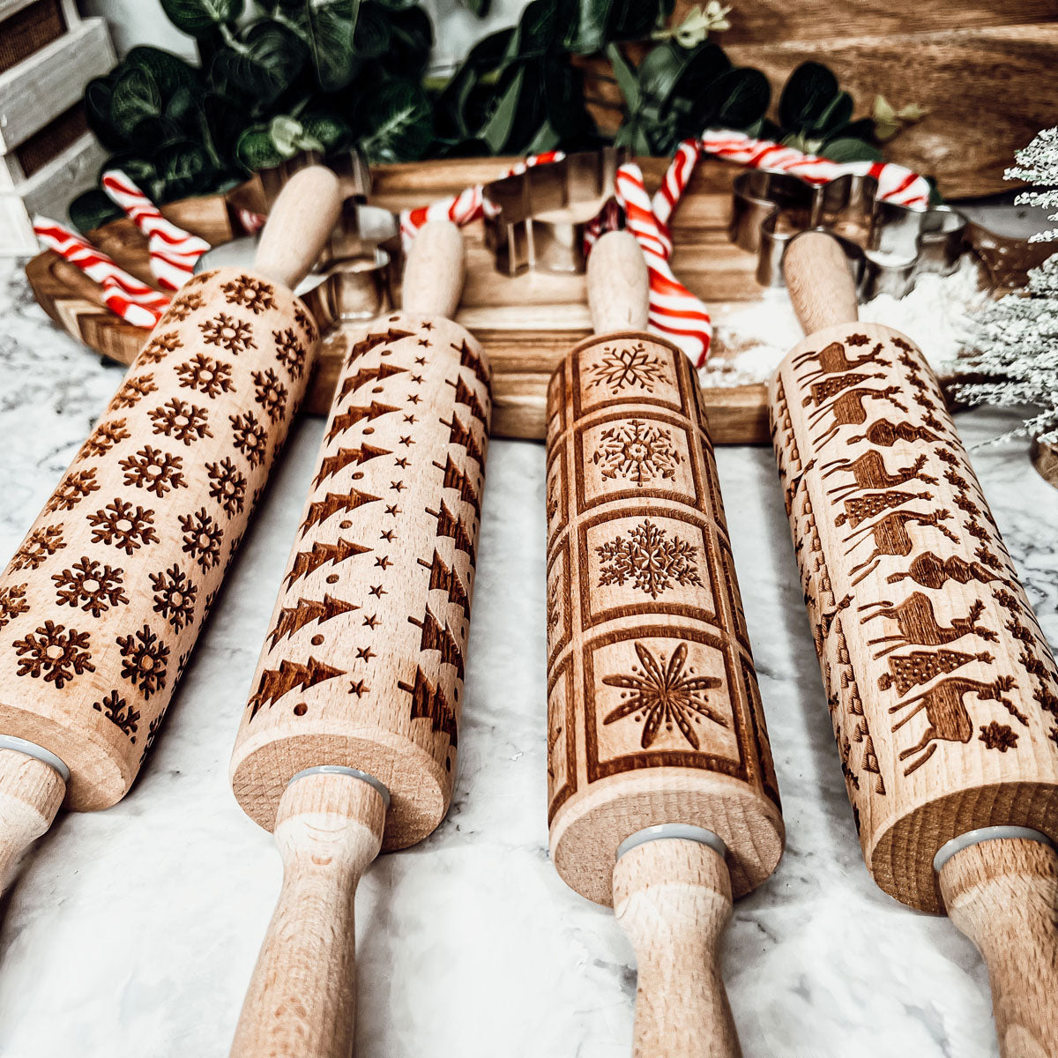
Question: Report the longest visible dimension of the gray plastic ring at pixel (673, 832). (Unit: centimeters) Number only.
Answer: 2.6

Question: So how long's the metal cookie cutter at pixel (850, 220), in centimeters? Number only.
Answer: 8.7

Question: I want to know how far the metal cookie cutter at pixel (850, 220) is from the camera. (Unit: centimeters) Number only.
Answer: 55.6

